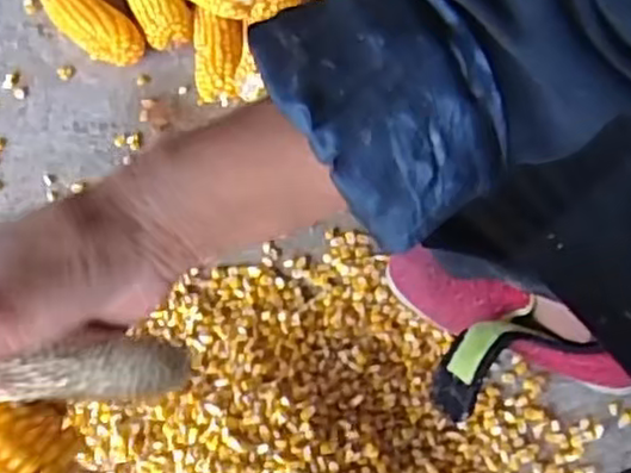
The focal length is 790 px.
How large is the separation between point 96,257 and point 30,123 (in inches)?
22.95

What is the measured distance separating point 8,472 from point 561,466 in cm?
51.6

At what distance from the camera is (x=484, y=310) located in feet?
2.188

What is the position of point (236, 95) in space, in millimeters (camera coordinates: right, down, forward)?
(-77, -138, 770)

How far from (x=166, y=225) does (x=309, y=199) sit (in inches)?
2.33

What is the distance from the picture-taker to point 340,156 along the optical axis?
300 millimetres

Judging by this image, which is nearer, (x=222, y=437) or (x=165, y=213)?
(x=165, y=213)

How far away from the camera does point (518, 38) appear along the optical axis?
296 mm

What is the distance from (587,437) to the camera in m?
0.686

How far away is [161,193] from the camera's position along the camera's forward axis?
296 mm

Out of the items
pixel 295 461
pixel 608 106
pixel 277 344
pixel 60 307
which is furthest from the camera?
pixel 277 344

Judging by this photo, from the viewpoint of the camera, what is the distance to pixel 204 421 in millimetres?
652

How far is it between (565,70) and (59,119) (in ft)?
2.047

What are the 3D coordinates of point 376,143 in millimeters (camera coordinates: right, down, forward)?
(23, -36, 302)

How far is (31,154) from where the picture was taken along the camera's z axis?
0.795m

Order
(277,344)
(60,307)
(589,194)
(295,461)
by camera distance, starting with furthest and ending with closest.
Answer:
1. (277,344)
2. (295,461)
3. (589,194)
4. (60,307)

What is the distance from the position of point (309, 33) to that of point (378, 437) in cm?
43.4

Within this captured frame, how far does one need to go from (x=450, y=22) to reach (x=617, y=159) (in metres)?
0.137

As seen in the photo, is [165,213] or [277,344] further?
[277,344]

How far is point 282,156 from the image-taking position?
1.016 feet

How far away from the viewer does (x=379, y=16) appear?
310 mm

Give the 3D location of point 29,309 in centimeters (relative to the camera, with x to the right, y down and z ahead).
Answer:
(-9.2, 2.3, 26.6)

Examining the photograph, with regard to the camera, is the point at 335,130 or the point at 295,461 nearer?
the point at 335,130
